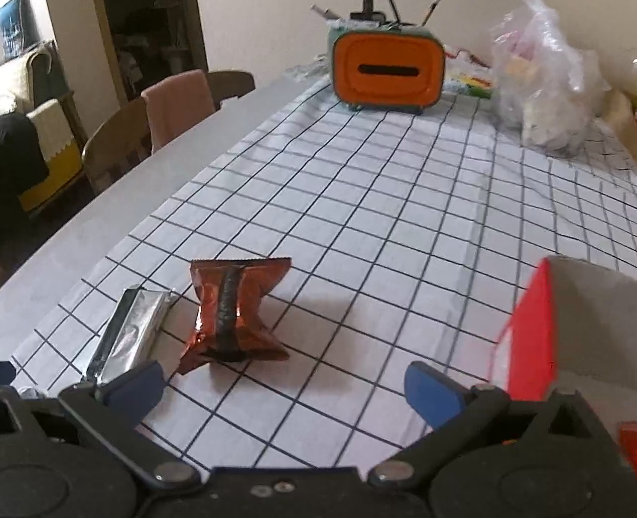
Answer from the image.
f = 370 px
The checked tablecloth at (394, 216) or the spot at (197, 426), which one's closer?
1: the spot at (197, 426)
2: the checked tablecloth at (394, 216)
1: the spot at (197, 426)
What's farther from the viewpoint: the red box at (532, 337) or the spot at (45, 285)?
1: the spot at (45, 285)
2: the red box at (532, 337)
1: the spot at (45, 285)
The spot at (455, 59) or the spot at (109, 250): which one is farther away from the camera?
1: the spot at (455, 59)
2: the spot at (109, 250)
1: the spot at (455, 59)
What's the camera depth reading for the spot at (339, 250)?
1: 255 mm
2: 368 mm
3: 177 mm
4: 532 mm
2: 368 mm
At what distance from the camera does the spot at (36, 197) appear?
1: 1427 mm
2: 2306 mm
1: 1427 mm
Looking at this photo, what's the depth of the spot at (49, 14)?
1: 815 mm
2: 1215 mm
2: 1215 mm
What is the Euclidean distance between the spot at (109, 250) and the checked tablecloth at (394, 216)?
1: 323 mm
2: 1247 mm
3: 635 mm
1: 323 mm
How far off is the spot at (49, 14) from the red box at (532, 337)?
1: 1118 mm
2: 2213 mm
3: 565 mm
4: 4381 mm
2: 2213 mm
